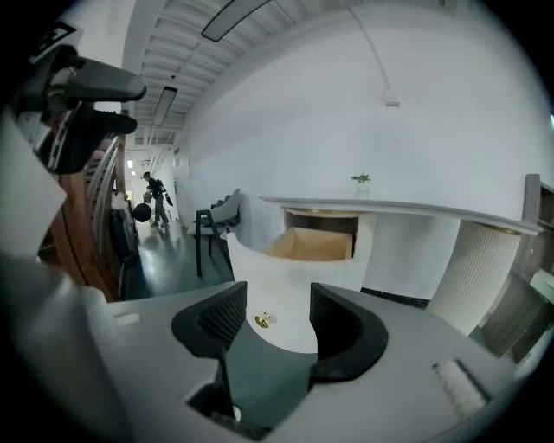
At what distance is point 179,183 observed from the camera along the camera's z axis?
252.8 cm

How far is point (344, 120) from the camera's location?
64.7 cm

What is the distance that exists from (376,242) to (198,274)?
146.3cm

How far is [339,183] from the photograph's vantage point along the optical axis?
0.77 m

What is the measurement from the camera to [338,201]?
0.840 feet

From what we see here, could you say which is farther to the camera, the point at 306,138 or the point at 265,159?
the point at 265,159

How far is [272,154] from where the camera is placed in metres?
1.01

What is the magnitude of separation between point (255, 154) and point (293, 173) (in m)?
0.44

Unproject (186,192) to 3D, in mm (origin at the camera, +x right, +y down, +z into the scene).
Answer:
(-1886, -533, 2302)

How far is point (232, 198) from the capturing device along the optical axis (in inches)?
44.25

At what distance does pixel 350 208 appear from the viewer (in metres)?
0.26

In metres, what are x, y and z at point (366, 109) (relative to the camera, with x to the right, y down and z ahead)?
(0.522, -0.654, 0.551)

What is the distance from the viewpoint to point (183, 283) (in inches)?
37.64

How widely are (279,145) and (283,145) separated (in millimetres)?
41

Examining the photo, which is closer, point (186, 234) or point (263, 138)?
point (263, 138)

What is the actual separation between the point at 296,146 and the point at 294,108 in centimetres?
30.8

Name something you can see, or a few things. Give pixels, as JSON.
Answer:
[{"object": "small brass knob", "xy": [260, 322]}]

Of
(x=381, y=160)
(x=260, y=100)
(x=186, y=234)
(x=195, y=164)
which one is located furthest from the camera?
(x=186, y=234)
